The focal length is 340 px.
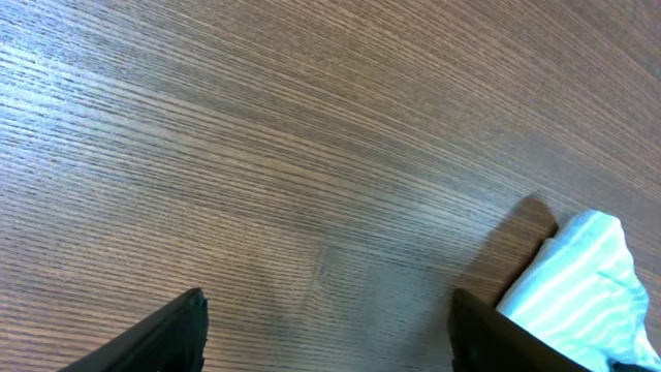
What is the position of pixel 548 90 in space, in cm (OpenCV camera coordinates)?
(14.0, -6.2, 21.4)

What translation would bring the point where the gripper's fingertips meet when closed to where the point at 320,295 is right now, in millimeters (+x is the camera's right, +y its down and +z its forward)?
(-5, 21, 74)

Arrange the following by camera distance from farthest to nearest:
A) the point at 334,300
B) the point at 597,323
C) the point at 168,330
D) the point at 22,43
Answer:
the point at 597,323 > the point at 334,300 > the point at 22,43 > the point at 168,330

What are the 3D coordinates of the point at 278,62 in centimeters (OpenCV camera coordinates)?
(-2.5, -5.7, 15.4)

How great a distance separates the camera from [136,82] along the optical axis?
0.14 meters

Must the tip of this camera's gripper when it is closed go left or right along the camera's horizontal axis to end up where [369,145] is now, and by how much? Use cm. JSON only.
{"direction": "right", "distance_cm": 2.0}

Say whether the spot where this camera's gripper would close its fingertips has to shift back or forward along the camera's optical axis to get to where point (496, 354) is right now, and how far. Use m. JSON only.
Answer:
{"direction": "back", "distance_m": 0.025}

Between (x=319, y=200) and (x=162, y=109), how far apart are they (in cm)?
8.0

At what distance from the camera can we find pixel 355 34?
0.545 feet

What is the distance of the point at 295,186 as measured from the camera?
0.16 metres

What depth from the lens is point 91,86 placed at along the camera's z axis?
130 millimetres

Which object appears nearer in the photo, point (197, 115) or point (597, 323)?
point (197, 115)

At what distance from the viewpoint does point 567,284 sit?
0.630ft

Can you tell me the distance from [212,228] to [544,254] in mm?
193

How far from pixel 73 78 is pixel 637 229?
0.37 meters

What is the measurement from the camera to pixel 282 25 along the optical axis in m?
0.15

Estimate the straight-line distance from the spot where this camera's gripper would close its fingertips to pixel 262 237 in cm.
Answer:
7.0

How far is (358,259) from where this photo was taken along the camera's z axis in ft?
0.57

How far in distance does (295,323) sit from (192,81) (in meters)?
0.12

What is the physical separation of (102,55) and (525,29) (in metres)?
0.23

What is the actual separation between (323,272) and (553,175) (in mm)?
167

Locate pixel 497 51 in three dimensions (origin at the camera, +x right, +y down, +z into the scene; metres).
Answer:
(0.098, -0.080, 0.197)

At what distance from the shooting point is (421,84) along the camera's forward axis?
18.1 cm

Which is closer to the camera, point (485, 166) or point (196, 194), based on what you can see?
point (196, 194)

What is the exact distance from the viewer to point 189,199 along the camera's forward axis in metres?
0.14

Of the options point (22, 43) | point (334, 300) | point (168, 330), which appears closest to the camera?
point (168, 330)

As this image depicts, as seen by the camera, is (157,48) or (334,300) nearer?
(157,48)
